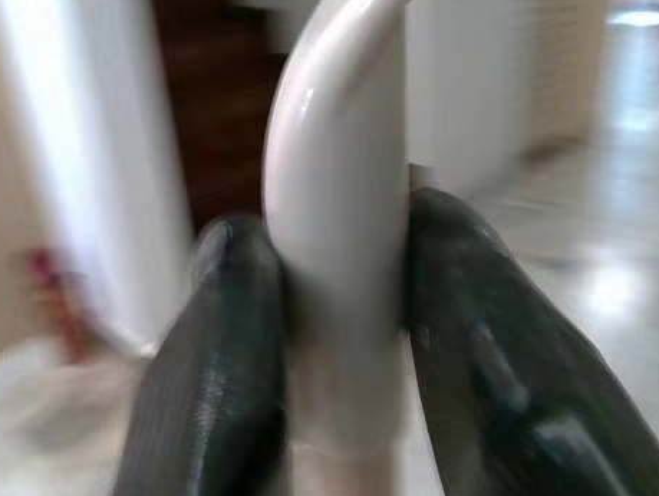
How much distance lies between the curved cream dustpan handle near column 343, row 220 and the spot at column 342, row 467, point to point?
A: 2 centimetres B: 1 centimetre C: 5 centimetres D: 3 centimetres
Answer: C: 5 centimetres
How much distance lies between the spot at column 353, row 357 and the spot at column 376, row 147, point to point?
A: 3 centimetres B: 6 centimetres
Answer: A: 3 centimetres
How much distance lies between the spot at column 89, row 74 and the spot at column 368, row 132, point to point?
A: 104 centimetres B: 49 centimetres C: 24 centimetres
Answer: A: 104 centimetres
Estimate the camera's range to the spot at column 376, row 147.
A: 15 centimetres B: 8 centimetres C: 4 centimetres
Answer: B: 8 centimetres
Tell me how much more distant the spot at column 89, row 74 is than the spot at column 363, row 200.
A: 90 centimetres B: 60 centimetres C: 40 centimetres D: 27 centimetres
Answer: A: 90 centimetres
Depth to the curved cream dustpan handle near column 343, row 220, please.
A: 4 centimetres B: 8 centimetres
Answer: B: 8 centimetres
